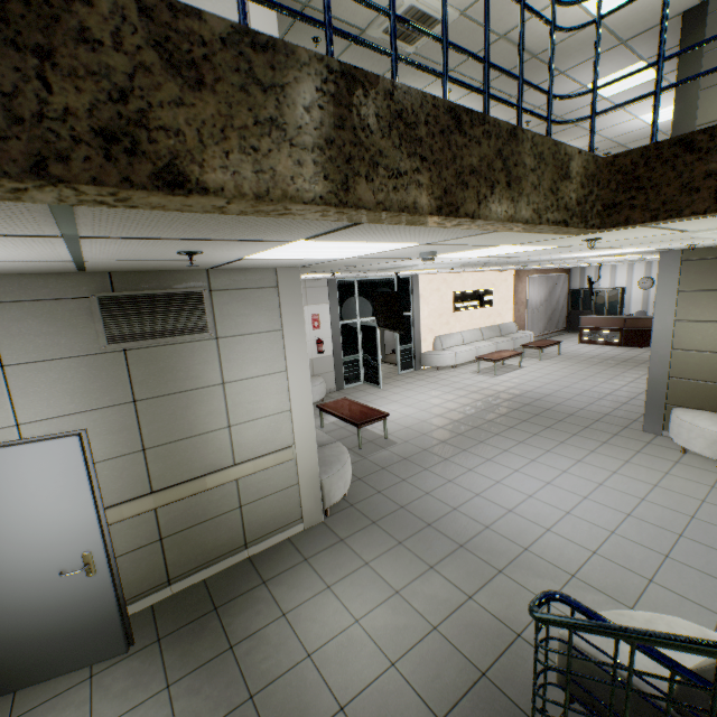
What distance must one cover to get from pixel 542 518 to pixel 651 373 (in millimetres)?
3980

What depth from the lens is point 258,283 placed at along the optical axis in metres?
3.92

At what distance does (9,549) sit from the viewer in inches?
106

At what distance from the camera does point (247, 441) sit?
13.3ft

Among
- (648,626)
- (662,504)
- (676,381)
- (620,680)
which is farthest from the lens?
(676,381)

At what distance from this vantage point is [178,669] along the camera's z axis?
118 inches

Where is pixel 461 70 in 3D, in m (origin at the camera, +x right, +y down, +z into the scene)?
(1.88, -5.29, 6.58)

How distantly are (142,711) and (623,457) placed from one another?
6.85m

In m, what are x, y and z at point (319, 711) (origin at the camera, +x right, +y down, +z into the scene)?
(-0.28, 2.58, 2.62)

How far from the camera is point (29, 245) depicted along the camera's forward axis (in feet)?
5.12

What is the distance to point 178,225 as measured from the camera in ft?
4.39

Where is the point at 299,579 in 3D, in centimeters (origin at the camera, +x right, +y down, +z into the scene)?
(-63, 237, 383)

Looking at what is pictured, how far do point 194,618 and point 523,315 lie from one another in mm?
16428

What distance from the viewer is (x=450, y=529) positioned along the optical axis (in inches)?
175

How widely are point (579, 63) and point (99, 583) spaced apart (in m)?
10.3

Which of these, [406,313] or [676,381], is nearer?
[676,381]

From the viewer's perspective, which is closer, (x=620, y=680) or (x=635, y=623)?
(x=620, y=680)

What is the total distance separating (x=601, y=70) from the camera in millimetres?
6879

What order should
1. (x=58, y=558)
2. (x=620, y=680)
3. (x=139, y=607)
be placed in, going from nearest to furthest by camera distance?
(x=620, y=680)
(x=58, y=558)
(x=139, y=607)

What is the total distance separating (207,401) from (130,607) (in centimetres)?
213

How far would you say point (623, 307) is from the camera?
661 inches

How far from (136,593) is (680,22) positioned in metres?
10.8

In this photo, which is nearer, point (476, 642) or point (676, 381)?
point (476, 642)
